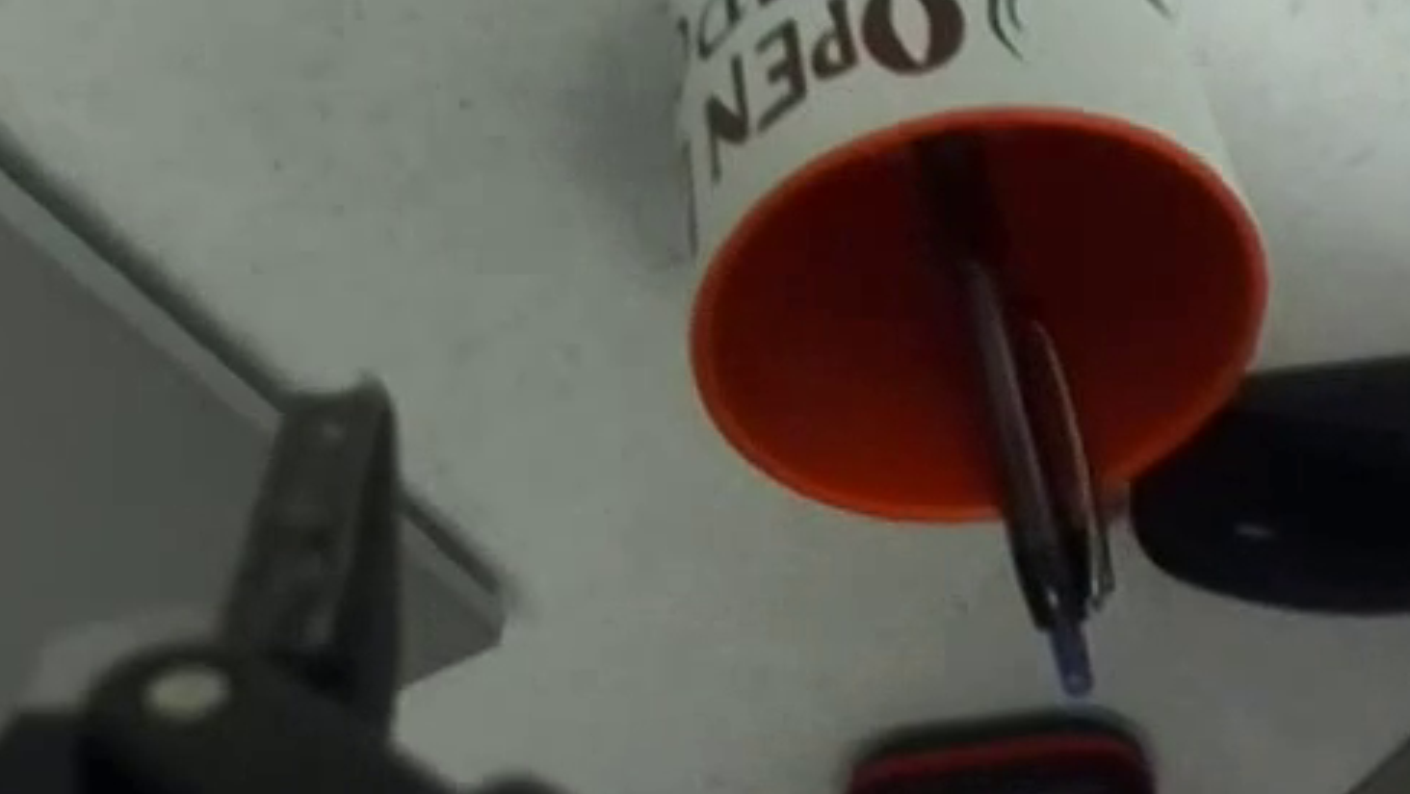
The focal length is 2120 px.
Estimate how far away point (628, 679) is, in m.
0.508
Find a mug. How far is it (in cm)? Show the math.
Pixel: (934, 70)
Opposite edges: (688, 199), (1197, 80)
Apparent size = √((1197 − 688)² + (199 − 80)²) = 523 px
Actual size ≈ 7.3 cm
Distance from the camera = focal length × actual size / apparent size = 2120 × 7.3 / 523 = 29.6 cm
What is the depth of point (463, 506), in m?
0.469
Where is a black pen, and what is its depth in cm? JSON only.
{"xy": [1018, 443], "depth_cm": 32.2}
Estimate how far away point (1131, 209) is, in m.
0.331
